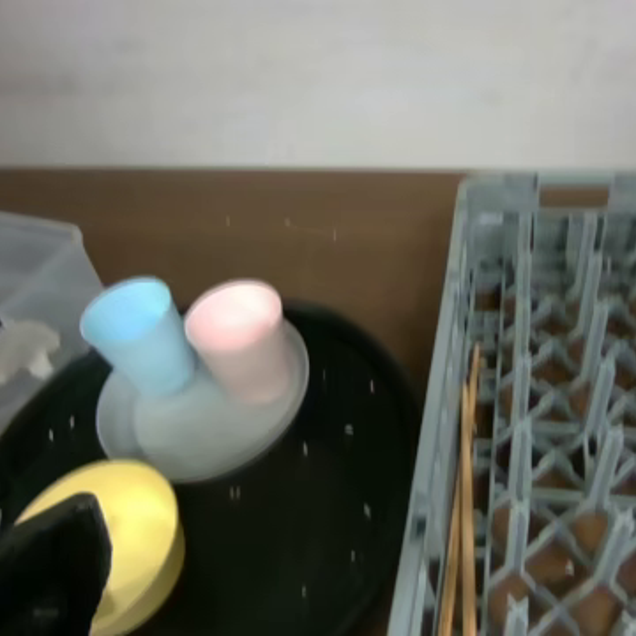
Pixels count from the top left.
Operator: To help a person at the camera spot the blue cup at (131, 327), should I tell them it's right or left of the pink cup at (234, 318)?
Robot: left
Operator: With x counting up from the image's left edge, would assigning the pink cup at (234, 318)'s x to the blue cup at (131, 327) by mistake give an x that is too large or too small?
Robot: too large
